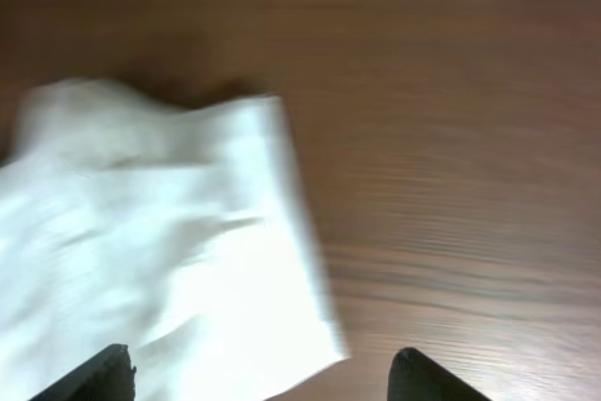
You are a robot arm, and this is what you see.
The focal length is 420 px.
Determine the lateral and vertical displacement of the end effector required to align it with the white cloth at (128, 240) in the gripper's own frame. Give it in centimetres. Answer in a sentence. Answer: Shift 7.5 cm left and 4.0 cm down.
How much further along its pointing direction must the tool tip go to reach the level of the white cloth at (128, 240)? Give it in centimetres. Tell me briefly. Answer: 13.5 cm from the fingertips.
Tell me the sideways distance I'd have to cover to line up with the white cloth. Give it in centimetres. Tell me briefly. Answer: Approximately 7.5 cm left.
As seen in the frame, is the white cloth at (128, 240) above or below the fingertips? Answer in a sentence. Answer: The white cloth at (128, 240) appears above the fingertips in the frame.
